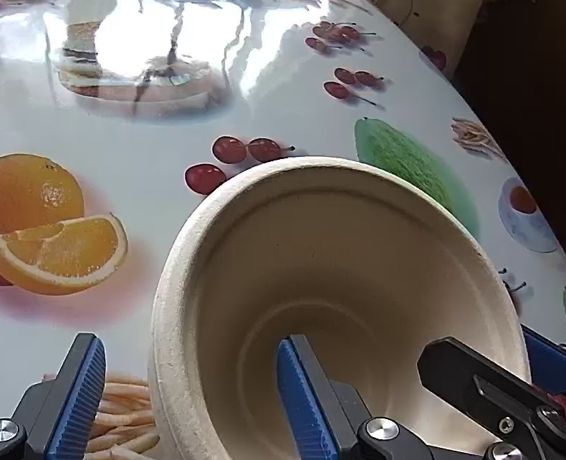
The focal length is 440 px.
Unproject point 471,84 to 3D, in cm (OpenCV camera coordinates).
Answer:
(44.5, -32.5, 91.2)

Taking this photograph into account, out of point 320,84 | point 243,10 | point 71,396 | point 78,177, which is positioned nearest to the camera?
point 71,396

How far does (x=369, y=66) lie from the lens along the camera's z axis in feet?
1.098

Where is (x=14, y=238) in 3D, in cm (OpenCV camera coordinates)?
(-10.4, 0.3, 14.9)

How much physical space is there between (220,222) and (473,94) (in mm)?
962

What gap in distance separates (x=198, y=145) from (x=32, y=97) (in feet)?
0.296

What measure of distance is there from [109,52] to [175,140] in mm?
79

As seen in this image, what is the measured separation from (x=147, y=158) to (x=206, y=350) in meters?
0.108

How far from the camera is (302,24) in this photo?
0.338 metres

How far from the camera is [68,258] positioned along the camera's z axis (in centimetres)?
15.5

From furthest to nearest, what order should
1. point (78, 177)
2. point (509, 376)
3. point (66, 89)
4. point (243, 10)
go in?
point (243, 10), point (66, 89), point (78, 177), point (509, 376)

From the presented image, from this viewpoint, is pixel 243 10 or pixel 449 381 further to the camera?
pixel 243 10

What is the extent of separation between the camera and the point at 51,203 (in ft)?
0.539

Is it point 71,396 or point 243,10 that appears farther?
point 243,10

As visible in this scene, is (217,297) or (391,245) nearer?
(217,297)

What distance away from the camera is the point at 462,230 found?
0.157 metres

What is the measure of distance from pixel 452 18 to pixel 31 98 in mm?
556

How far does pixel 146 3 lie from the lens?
0.904ft

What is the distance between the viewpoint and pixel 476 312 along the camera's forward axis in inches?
6.13

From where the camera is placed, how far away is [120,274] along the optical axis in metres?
0.161

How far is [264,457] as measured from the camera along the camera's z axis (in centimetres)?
13.7

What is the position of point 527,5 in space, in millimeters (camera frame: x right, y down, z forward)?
(578, -485, 787)

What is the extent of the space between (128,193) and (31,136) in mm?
56
